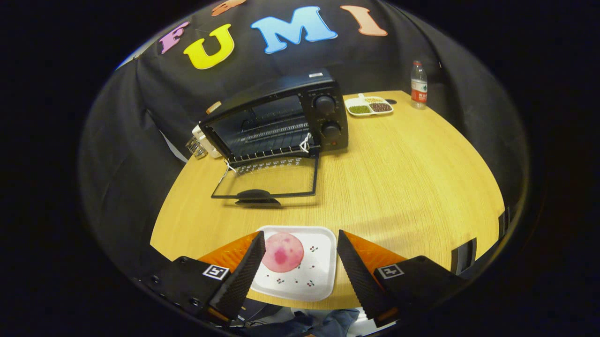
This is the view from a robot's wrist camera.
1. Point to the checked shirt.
can't see any checked shirt
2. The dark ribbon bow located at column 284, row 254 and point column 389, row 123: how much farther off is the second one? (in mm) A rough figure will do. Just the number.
not visible
3. What is the depth separation between point column 326, row 97 and point column 330, row 143, the farther of the two? (in mm) A rough figure will do. Just the number.
95
4. How far does the camera sit from the pink food? (in mm) A rough figure will do. Just the number.
218
